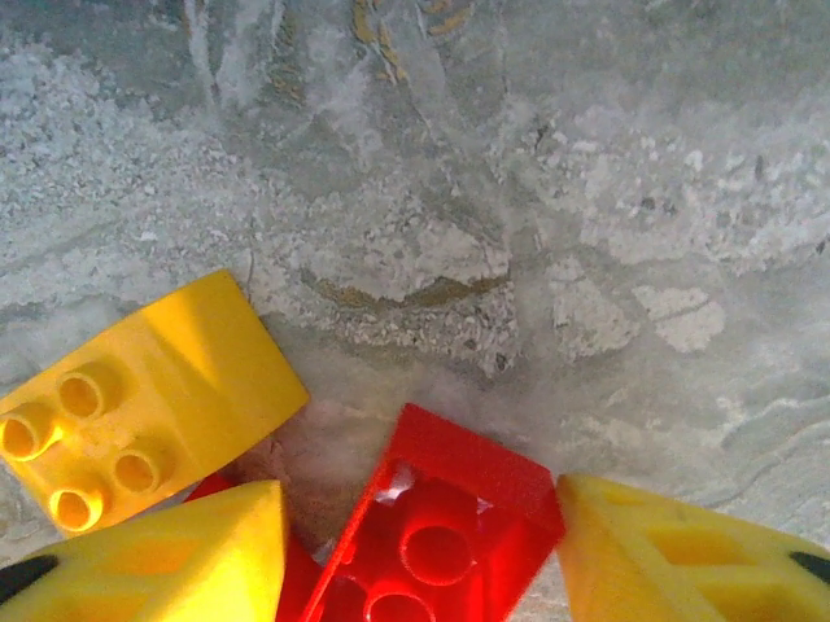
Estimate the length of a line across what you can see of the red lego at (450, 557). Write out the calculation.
Actual size: about 3.3 cm
Endpoints: (354, 510), (522, 593)
Apparent size = sqrt((522 - 354)^2 + (593 - 510)^2) = 187 px
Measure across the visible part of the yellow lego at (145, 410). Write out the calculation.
Actual size: about 5.4 cm
Endpoints: (29, 487), (265, 331)
Apparent size = sqrt((265 - 29)^2 + (487 - 331)^2) = 283 px
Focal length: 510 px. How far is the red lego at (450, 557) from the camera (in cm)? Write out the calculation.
Distance from the camera = focal length * actual size / apparent size = 510 * 3.3 / 187 = 9.0 cm
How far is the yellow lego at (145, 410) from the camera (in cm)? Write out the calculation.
Distance from the camera = focal length * actual size / apparent size = 510 * 5.4 / 283 = 9.7 cm
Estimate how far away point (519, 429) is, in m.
0.102
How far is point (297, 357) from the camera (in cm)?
10.4
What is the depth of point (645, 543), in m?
0.066
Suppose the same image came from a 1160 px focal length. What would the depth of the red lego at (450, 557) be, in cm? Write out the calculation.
Distance from the camera = focal length * actual size / apparent size = 1160 * 3.3 / 187 = 20.5 cm
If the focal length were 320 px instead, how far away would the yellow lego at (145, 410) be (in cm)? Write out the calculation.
Distance from the camera = focal length * actual size / apparent size = 320 * 5.4 / 283 = 6.1 cm
